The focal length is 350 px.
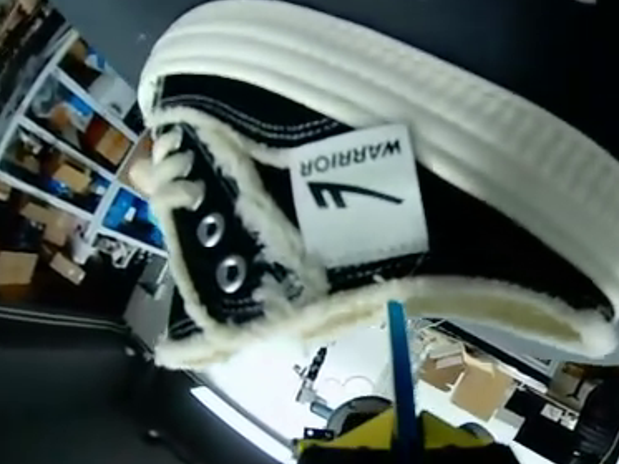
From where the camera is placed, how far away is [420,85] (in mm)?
92

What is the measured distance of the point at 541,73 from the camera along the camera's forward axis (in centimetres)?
6.9

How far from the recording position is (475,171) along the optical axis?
0.083m

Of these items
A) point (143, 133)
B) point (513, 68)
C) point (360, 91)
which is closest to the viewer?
point (513, 68)

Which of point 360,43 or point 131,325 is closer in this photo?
point 360,43

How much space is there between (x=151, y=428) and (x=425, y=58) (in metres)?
4.782

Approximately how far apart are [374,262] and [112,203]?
3.481 metres

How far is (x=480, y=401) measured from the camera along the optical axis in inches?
59.64

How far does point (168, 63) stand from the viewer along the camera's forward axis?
0.134 metres

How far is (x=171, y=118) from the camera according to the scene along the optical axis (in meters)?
0.137

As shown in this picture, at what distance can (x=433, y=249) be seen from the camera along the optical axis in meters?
0.087

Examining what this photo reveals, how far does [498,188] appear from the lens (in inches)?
3.15

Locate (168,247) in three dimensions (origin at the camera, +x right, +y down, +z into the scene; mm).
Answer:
(-52, 4, 119)

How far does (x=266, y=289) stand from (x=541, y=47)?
97 millimetres

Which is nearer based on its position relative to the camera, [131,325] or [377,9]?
[377,9]

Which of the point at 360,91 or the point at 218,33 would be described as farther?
the point at 218,33

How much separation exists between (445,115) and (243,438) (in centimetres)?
428.0

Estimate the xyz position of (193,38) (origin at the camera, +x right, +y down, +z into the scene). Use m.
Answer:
(-0.054, -0.081, 0.125)

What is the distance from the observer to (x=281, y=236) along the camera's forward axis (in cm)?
10.1

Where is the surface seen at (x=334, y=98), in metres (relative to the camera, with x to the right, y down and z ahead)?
(0.006, -0.040, 0.099)

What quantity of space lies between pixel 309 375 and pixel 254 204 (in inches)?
78.86

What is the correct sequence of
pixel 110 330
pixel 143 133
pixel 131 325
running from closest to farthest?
1. pixel 143 133
2. pixel 110 330
3. pixel 131 325

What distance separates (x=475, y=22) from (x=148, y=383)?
5117 millimetres
